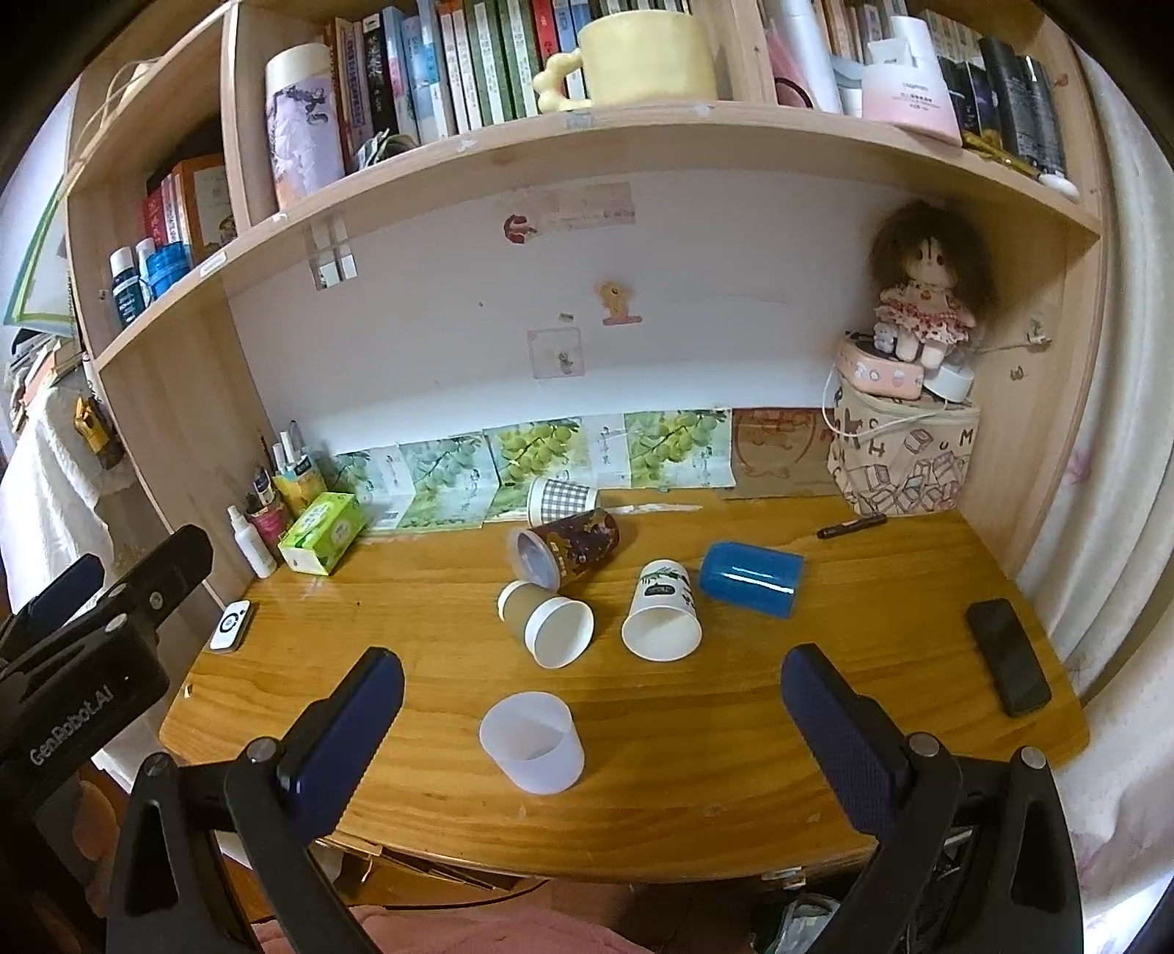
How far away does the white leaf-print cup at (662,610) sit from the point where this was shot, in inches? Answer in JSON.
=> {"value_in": 15.3}
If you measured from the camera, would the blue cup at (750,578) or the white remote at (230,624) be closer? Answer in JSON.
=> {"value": "blue cup"}
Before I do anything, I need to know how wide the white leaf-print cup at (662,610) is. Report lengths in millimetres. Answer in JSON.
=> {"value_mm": 63}
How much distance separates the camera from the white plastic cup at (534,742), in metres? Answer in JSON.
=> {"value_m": 0.316}
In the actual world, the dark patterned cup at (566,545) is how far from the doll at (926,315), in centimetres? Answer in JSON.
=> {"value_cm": 51.3}
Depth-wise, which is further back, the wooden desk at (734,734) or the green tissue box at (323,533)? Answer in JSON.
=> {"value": "green tissue box"}
